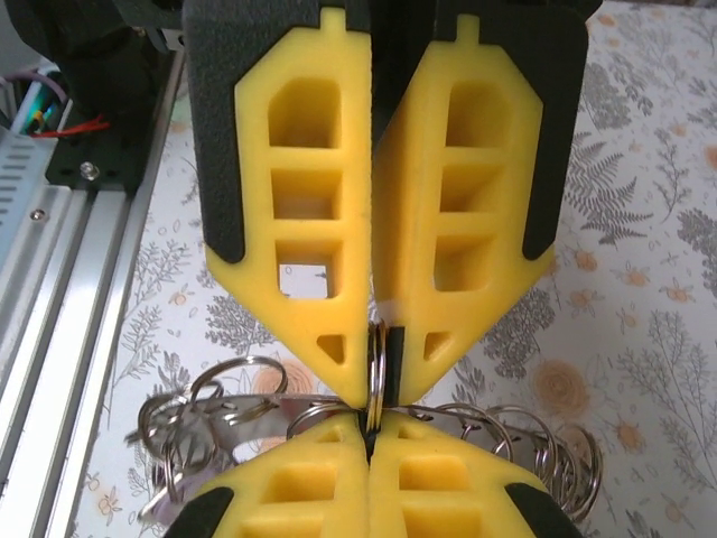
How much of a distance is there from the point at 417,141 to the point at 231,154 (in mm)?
30

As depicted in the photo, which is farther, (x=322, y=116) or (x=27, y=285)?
(x=27, y=285)

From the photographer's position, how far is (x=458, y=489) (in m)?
0.071

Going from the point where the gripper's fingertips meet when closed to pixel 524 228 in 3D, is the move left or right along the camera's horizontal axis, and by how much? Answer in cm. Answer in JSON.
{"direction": "right", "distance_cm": 2.8}

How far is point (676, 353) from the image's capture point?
0.333 m

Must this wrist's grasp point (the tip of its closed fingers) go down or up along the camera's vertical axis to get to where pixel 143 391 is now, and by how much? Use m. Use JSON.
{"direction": "down", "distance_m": 0.044}

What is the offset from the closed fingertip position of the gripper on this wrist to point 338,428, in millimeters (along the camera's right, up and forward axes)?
(-6, 5, -11)

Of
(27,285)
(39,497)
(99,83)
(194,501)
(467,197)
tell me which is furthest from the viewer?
(99,83)

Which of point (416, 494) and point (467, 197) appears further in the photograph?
point (467, 197)

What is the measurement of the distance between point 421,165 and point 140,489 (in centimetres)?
27.3

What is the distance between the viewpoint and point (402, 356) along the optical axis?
8.3 centimetres

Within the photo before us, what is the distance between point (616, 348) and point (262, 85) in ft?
1.144

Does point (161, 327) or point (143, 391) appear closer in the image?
point (143, 391)

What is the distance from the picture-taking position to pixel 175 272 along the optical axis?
12.76 inches

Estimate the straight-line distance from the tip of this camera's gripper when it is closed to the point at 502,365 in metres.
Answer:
0.245

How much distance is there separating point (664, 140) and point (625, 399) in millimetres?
293

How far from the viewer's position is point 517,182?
0.077m

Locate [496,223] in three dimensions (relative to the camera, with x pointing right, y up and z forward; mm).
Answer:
(24, 8, 79)

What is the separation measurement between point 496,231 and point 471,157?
0.014m

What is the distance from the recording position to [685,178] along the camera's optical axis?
424mm

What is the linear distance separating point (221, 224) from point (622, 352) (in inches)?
13.67

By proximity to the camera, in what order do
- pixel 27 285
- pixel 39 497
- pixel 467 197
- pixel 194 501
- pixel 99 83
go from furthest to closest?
1. pixel 99 83
2. pixel 27 285
3. pixel 39 497
4. pixel 467 197
5. pixel 194 501

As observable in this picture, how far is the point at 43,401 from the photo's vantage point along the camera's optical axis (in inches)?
10.78

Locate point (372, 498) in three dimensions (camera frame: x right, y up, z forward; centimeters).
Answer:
(0.1, -3.2, 6.1)

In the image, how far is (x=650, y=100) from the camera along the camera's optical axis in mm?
478

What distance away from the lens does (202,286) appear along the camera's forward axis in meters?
0.321

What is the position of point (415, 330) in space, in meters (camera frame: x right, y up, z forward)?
(0.010, -0.011, 0.082)
